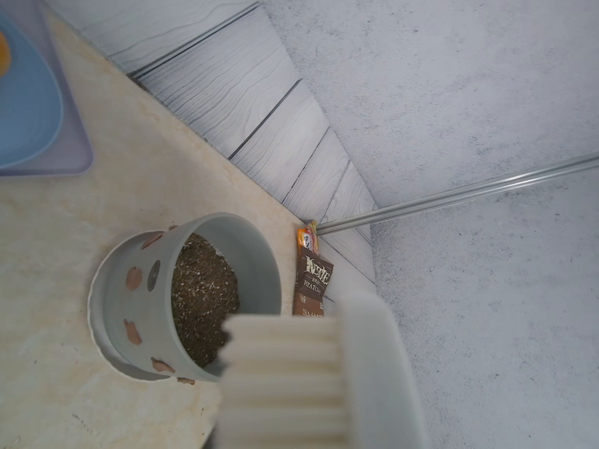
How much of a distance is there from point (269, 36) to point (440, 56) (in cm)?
29.6

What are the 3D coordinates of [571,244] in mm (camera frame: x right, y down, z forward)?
(655, 46, 639)

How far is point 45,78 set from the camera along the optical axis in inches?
12.02

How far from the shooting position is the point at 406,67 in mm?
478

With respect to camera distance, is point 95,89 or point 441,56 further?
point 441,56

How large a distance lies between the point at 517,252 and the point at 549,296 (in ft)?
0.373

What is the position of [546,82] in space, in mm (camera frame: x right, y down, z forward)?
(453, -245, 497)

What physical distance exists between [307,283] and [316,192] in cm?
25.0

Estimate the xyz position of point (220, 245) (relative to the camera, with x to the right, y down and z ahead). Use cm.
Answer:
(-12.4, 3.2, 38.6)

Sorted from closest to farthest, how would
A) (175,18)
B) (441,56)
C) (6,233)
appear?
(6,233) < (175,18) < (441,56)

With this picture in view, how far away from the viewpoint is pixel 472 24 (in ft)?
1.388

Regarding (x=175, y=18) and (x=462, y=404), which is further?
(x=462, y=404)

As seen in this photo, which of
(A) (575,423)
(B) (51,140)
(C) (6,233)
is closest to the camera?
(C) (6,233)

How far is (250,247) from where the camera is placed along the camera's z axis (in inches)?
14.90

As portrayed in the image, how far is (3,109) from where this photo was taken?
274 mm

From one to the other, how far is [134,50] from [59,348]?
40.8 centimetres

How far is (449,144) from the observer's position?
0.626m

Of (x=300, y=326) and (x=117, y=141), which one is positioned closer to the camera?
(x=300, y=326)

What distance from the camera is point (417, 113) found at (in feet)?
1.828

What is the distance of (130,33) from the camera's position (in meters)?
0.372

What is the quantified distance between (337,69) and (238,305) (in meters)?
0.437

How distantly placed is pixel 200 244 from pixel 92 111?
243 millimetres

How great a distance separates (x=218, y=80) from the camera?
453 mm
